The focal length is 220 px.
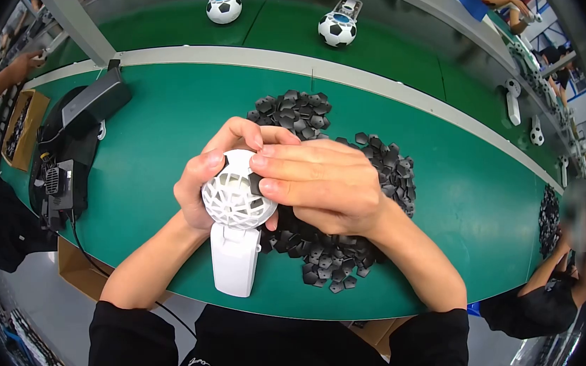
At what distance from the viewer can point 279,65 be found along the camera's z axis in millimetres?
296

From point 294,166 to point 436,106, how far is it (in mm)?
353

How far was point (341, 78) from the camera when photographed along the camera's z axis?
0.309 metres

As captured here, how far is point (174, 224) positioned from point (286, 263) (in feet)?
0.476

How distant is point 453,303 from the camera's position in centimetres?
19.6

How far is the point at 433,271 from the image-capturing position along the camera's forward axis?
19.8cm

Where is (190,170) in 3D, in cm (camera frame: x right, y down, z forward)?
(-7.0, -0.8, 13.7)

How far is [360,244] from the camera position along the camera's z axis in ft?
0.831

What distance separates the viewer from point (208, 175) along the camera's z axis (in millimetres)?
140

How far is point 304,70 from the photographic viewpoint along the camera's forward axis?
0.991ft

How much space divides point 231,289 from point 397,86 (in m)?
0.405

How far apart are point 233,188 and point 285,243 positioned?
0.460 feet

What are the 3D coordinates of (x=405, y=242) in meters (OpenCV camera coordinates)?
(0.116, 0.062, 0.198)

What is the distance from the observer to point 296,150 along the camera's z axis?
16.1 centimetres

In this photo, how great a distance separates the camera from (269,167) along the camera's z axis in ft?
0.466

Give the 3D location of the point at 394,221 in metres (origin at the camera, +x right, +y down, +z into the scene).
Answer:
(0.103, 0.040, 0.201)

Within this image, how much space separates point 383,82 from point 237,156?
0.303 metres

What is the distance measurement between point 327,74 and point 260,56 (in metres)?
0.111
